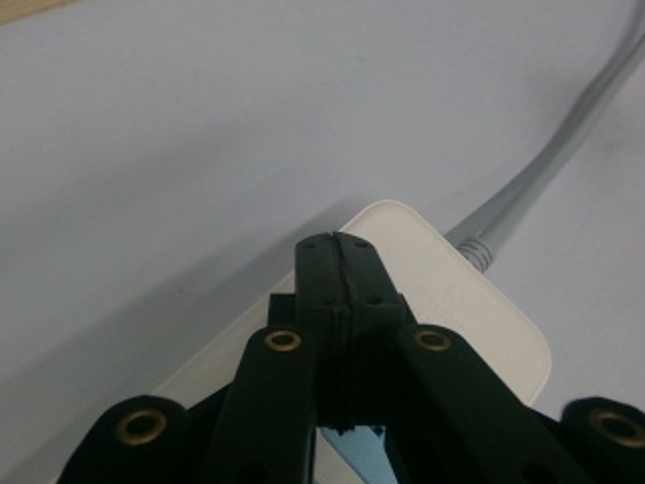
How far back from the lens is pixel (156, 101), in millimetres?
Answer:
162 millimetres
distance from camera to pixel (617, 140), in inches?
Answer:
8.6 inches
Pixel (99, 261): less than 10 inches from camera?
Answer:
yes
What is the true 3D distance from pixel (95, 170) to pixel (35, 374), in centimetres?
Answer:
6.8 centimetres
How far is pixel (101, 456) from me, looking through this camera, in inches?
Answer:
2.0 inches
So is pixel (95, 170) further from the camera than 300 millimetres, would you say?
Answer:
no
